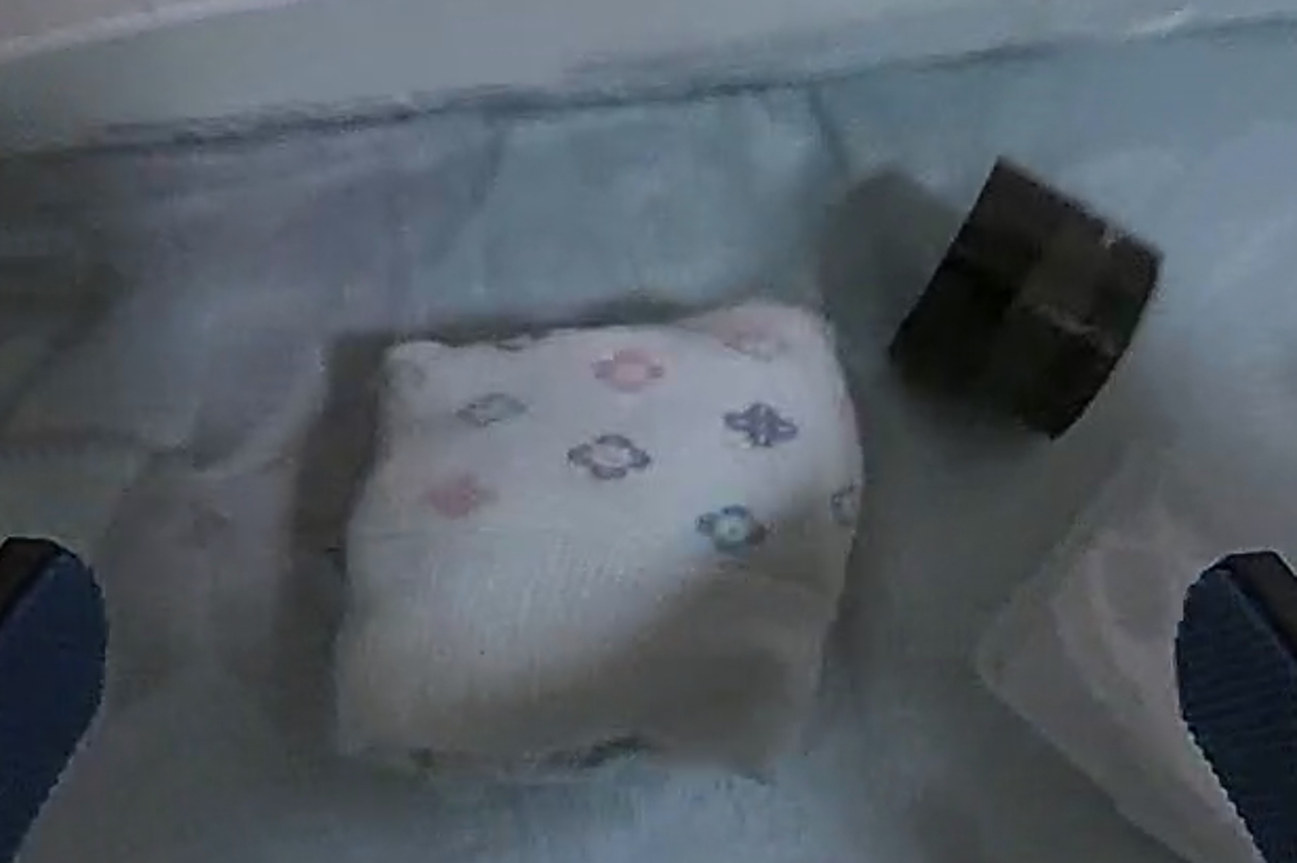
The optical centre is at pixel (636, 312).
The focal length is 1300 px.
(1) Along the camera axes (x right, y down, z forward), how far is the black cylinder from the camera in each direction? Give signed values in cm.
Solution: [5.9, 0.7, 19.4]
